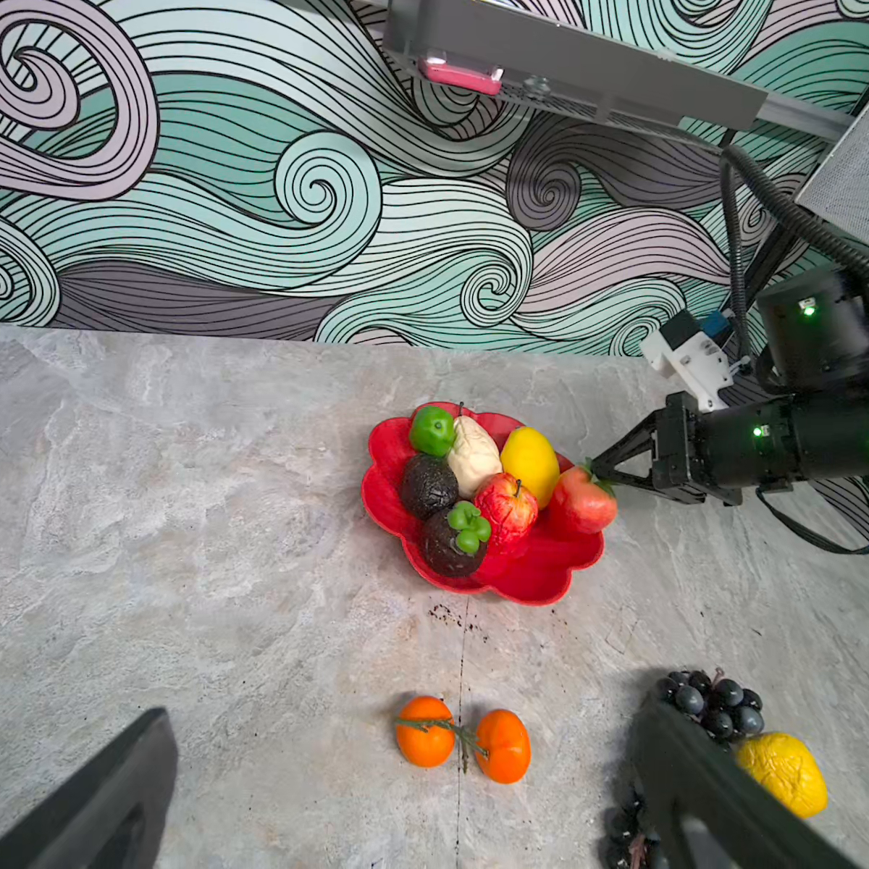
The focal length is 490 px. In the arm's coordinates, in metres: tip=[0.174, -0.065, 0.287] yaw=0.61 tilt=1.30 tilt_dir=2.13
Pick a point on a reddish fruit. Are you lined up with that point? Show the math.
Reddish fruit: pixel (583, 503)
Going straight down, the gripper lands: below the picture
Offset right in the picture ≈ 0.220 m
Offset up in the picture ≈ 0.272 m
Picture right, in the arm's axes = (cos(yaw), sin(yaw)) = (cos(0.61), sin(0.61)) = (0.820, 0.573)
Picture up, in the arm's axes = (-sin(yaw), cos(yaw)) = (-0.573, 0.820)
Move = offset right · picture right + offset up · picture up = 0.220 · (0.820, 0.573) + 0.272 · (-0.573, 0.820) = (0.025, 0.349) m
New position = tip + move = (0.174, -0.065) + (0.025, 0.349) = (0.199, 0.284) m
Distance to move = √(0.025² + 0.349²) = 0.350 m
Lined up (within 0.02 m)? 0.350 ≥ 0.02, so no
